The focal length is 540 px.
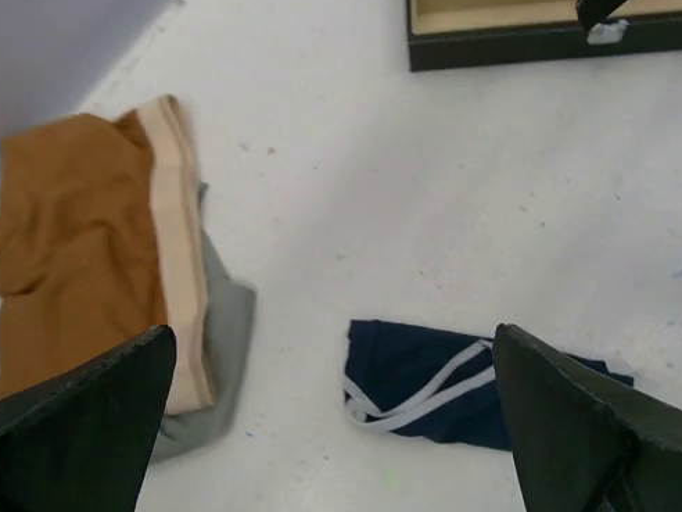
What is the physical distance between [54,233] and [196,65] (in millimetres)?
212

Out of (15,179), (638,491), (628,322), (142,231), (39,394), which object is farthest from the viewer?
(15,179)

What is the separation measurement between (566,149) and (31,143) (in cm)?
49.9

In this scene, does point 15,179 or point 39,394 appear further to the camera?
point 15,179

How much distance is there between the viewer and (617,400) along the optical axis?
0.090m

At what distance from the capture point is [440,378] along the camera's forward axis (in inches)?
15.78

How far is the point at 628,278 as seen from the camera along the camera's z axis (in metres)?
0.414

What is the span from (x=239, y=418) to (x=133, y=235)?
0.181 meters

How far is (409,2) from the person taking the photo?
46.7 centimetres

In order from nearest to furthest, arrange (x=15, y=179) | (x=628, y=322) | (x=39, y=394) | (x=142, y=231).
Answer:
(x=39, y=394) < (x=628, y=322) < (x=142, y=231) < (x=15, y=179)

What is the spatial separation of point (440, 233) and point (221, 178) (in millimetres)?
207

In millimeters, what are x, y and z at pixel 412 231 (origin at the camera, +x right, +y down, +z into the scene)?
(61, -21, 455)

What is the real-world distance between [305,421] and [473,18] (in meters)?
0.394

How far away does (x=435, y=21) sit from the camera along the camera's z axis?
1.666 feet

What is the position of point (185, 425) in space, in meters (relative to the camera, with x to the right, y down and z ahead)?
(-0.123, 0.133, 0.434)

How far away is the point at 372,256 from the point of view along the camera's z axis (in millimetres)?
455

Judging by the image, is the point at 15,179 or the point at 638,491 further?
the point at 15,179

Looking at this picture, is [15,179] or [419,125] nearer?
[419,125]

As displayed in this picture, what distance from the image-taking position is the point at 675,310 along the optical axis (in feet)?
1.316

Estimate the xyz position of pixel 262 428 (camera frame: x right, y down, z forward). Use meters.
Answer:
(-0.061, 0.135, 0.431)

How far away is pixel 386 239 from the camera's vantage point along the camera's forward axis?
0.457 m

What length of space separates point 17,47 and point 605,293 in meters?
0.559

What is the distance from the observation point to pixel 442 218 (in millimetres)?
454
